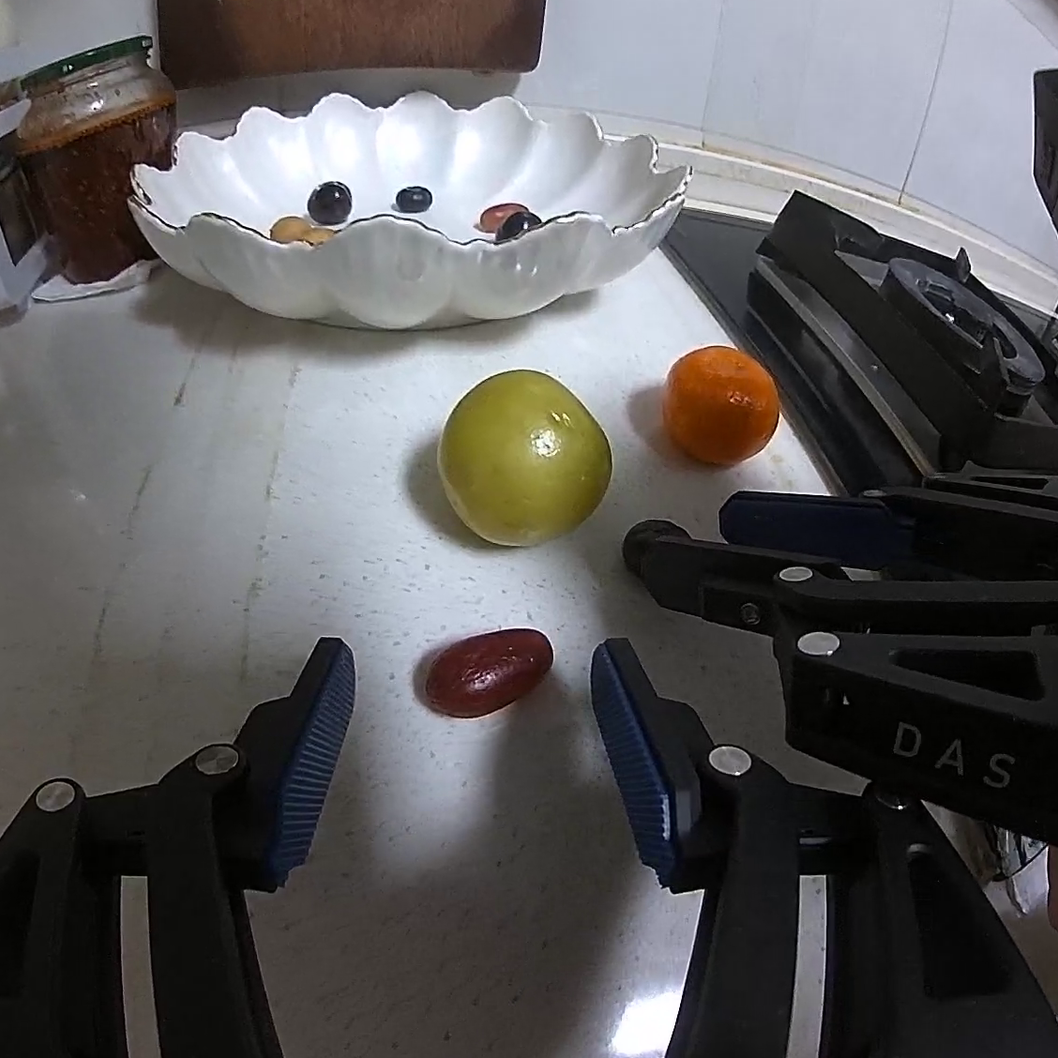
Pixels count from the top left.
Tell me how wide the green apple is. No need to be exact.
2 in
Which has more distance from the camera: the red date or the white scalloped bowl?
The white scalloped bowl
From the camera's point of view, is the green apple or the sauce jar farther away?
The sauce jar
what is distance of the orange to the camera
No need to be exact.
7 in
